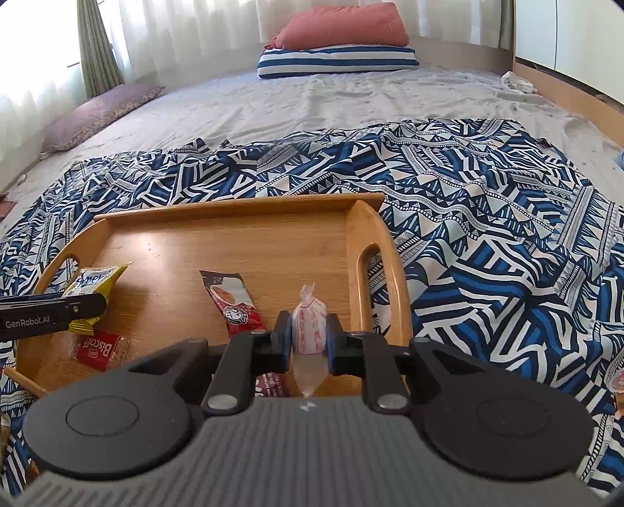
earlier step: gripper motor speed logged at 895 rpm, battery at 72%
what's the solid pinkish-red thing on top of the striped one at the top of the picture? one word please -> pillow
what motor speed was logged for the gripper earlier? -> the gripper motor speed was logged at 895 rpm.
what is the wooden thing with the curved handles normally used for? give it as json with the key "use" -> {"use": "carrying and serving food or drinks"}
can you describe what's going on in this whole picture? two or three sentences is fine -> a black gripper is reaching over a wooden tray with curved handles, with a pale wrapped item between its jaws. a few small snack or candy packets lie on the tray, which sits on a blue and white patterned cloth on a bed. there are pillows toward the back and light curtains behind them.
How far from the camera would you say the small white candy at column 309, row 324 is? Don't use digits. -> Thirteen centimetres.
